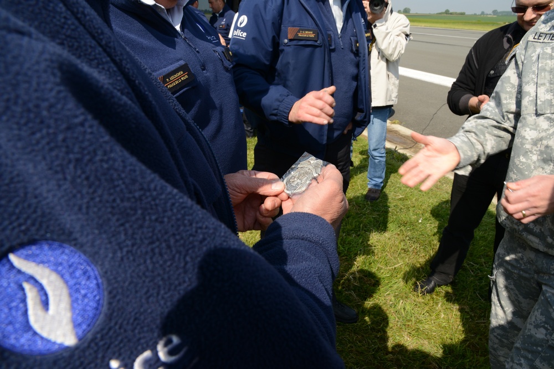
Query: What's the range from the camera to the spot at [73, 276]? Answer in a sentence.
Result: Seen from the camera, the spot at [73, 276] lies at a depth of 594 mm.
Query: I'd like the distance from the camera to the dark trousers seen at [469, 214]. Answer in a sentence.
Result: The depth of the dark trousers seen at [469, 214] is 2079 mm.
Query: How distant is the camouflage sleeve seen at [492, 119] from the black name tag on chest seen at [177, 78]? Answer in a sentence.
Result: Measured point to point, the black name tag on chest seen at [177, 78] and the camouflage sleeve seen at [492, 119] are 991 mm apart.
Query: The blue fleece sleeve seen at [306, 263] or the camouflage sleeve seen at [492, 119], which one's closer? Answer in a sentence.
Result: Depth-wise, of the camouflage sleeve seen at [492, 119] and the blue fleece sleeve seen at [306, 263], the nearer is the blue fleece sleeve.
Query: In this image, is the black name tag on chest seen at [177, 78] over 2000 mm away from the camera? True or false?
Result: false
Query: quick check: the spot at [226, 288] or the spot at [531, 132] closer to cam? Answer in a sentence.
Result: In this photo, of the spot at [226, 288] and the spot at [531, 132], the one closer to the camera is the spot at [226, 288].
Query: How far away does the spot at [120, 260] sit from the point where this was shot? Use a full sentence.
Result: The camera's distance to the spot at [120, 260] comes out to 605 mm.
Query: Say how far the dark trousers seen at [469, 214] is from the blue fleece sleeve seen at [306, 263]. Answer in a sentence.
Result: distance from the dark trousers seen at [469, 214] to the blue fleece sleeve seen at [306, 263] is roughly 1428 mm
